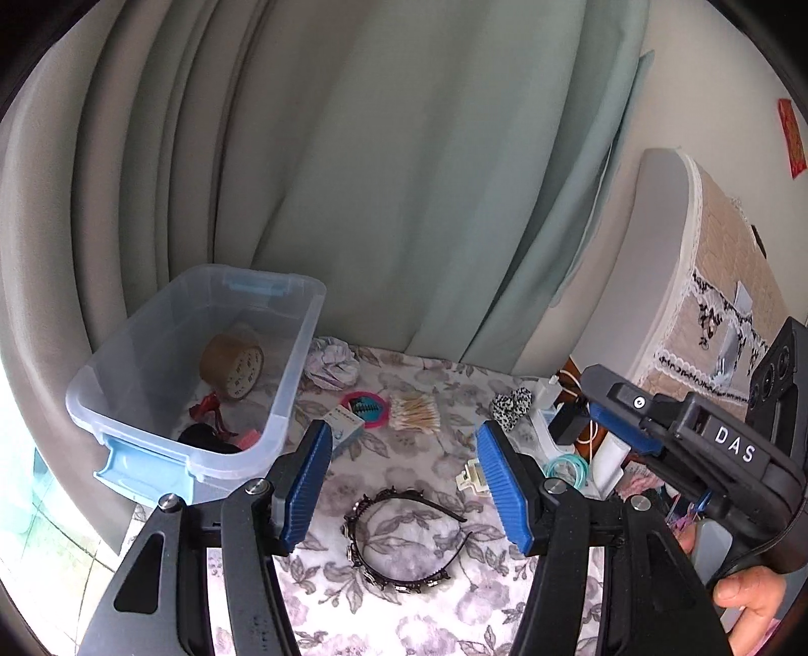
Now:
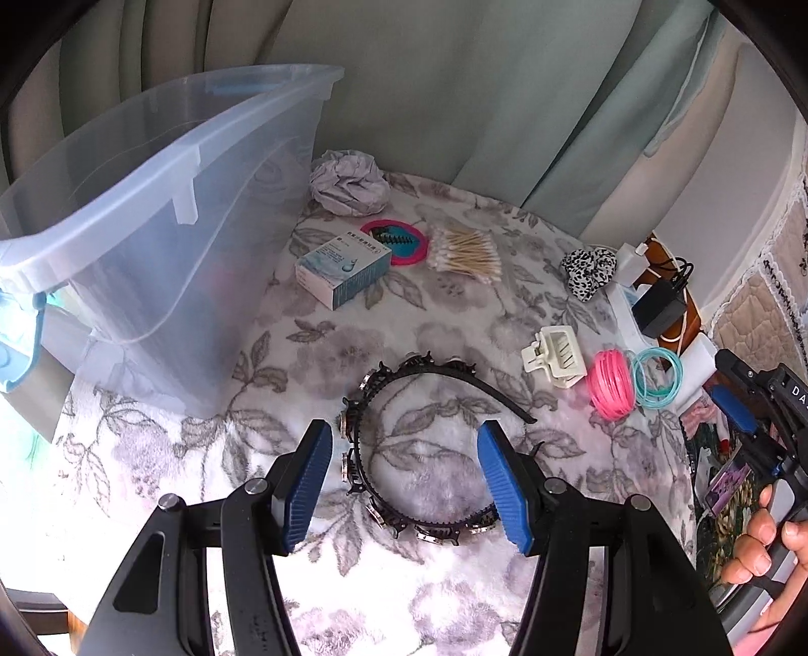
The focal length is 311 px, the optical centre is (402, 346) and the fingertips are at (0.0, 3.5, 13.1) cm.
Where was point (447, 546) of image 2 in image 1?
[414, 594]
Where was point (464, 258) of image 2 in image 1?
[413, 419]
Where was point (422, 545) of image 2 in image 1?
[399, 594]
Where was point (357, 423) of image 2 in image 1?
[353, 529]
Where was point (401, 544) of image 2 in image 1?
[386, 594]
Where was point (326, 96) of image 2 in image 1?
[318, 312]
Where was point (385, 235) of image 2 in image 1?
[359, 405]
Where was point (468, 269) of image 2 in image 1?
[416, 426]
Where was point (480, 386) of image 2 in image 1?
[427, 503]
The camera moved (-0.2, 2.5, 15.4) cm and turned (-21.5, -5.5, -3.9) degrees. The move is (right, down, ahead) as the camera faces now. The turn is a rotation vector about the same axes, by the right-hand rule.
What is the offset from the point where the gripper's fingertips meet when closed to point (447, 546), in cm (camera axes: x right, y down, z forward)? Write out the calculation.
In image 1: (414, 594)
Lens distortion: too large to triangulate
Depth ≈ 16.1 cm
Right of the camera ≈ 2.8 cm
Down from the camera ≈ 12.3 cm
Offset = (right, down, depth) - fingertips = (2.8, 12.3, 16.1) - (0.0, 3.5, 13.1) = (2.8, 8.8, 3.0) cm
Would the fingertips close on that exact spot? no
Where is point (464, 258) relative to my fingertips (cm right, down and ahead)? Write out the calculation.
In image 1: (413, 419)
Lens distortion: too large to triangulate
Depth ≈ 29.0 cm
Right of the camera ≈ 6.1 cm
Down from the camera ≈ -8.6 cm
Offset = (right, down, depth) - fingertips = (6.1, -8.6, 29.0) - (0.0, 3.5, 13.1) = (6.1, -12.1, 15.9) cm
Would the fingertips close on that exact spot? no
